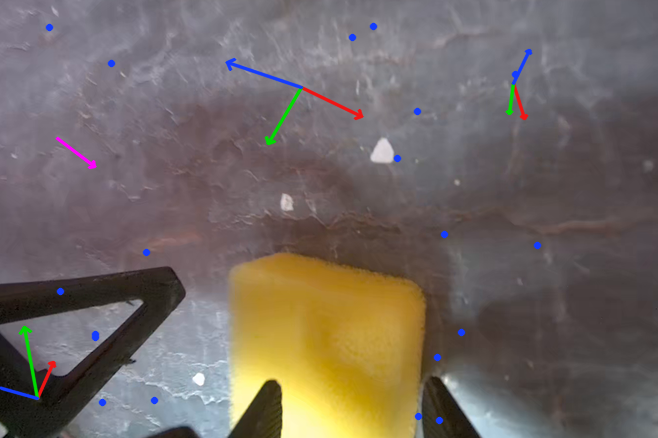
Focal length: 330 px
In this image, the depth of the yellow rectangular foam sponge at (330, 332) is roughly 10 cm.
